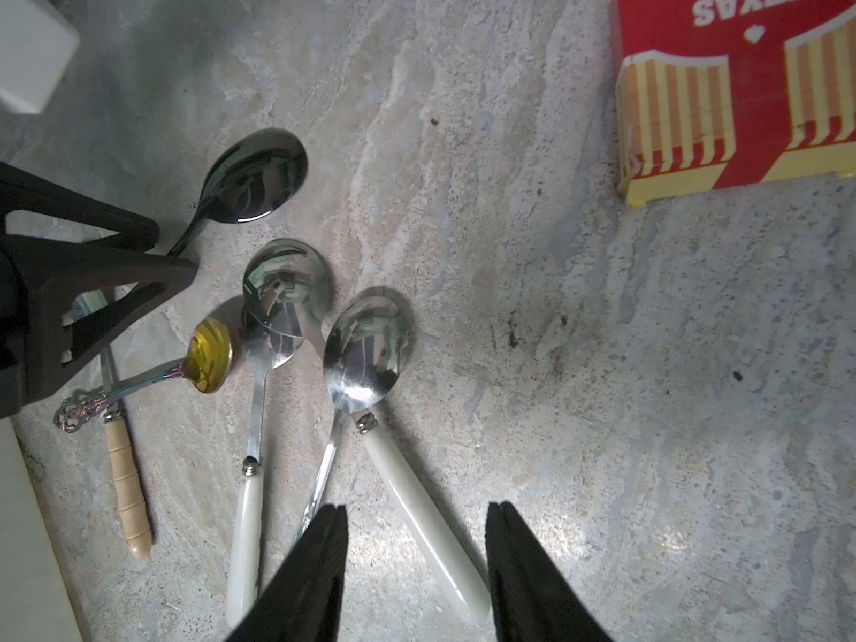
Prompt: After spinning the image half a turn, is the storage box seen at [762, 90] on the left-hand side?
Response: yes

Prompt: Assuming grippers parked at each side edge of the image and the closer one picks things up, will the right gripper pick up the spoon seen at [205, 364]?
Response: no

